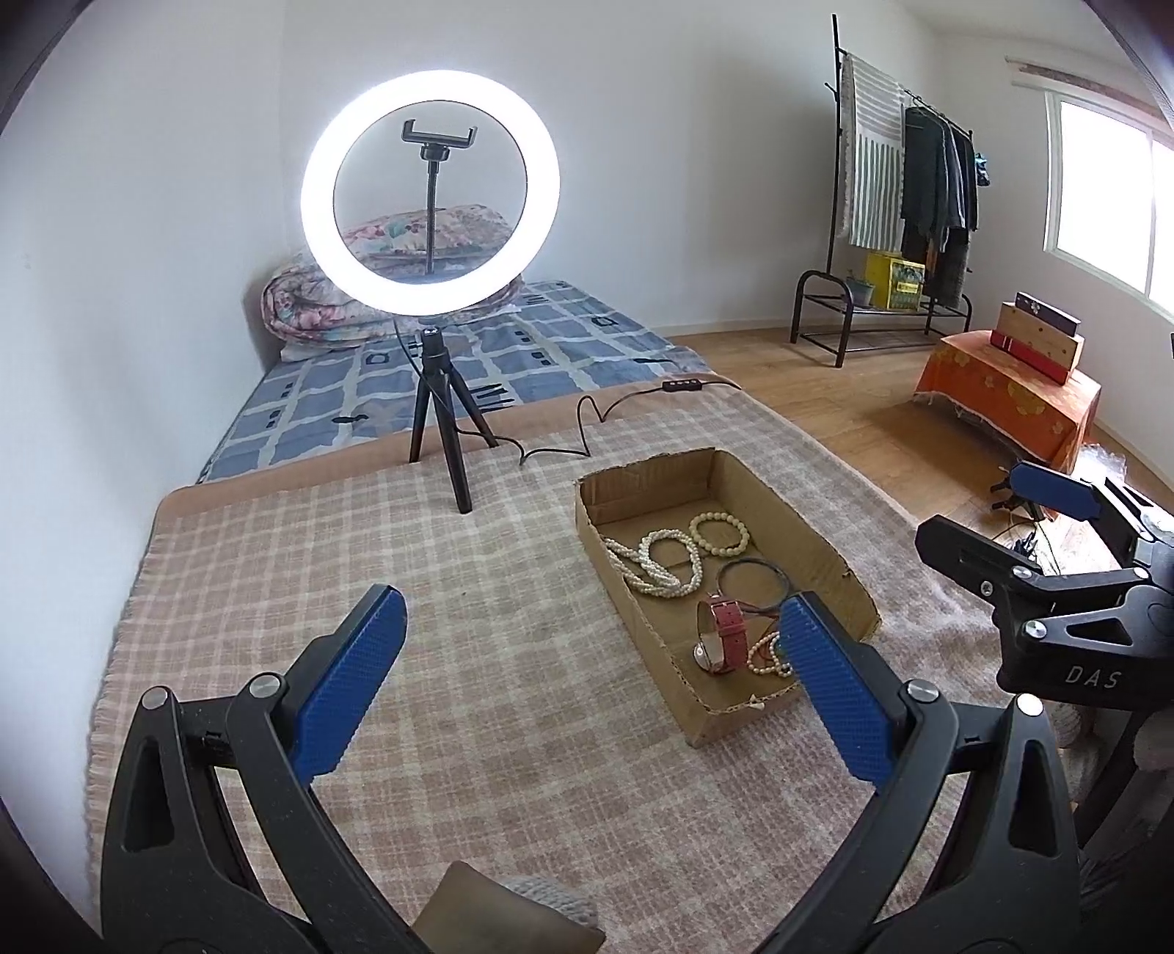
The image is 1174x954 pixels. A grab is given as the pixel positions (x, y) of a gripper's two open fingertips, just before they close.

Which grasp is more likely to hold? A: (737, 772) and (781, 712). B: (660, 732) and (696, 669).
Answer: B

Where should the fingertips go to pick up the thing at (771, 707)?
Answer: [[633, 669], [666, 639]]

